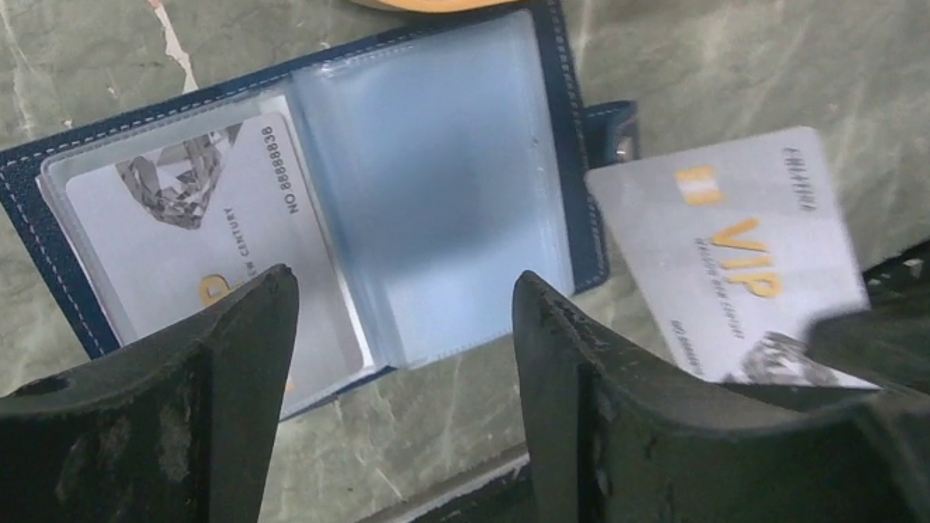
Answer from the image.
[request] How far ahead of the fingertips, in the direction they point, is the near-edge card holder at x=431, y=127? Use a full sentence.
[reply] The forward offset of the near-edge card holder at x=431, y=127 from the gripper's fingertips along the gripper's pointing direction is 4.3 cm.
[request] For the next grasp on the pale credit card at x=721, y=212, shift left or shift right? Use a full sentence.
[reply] Relative to the end effector, the pale credit card at x=721, y=212 falls on the right.
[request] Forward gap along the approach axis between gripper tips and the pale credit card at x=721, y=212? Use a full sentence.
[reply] Along where the gripper points, the separation between its tips and the pale credit card at x=721, y=212 is 1.5 cm.
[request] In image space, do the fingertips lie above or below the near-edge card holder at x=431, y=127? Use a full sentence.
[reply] In the image, the fingertips are below the near-edge card holder at x=431, y=127.
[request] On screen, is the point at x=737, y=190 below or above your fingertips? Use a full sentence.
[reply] In the image, the point at x=737, y=190 is above the fingertips.
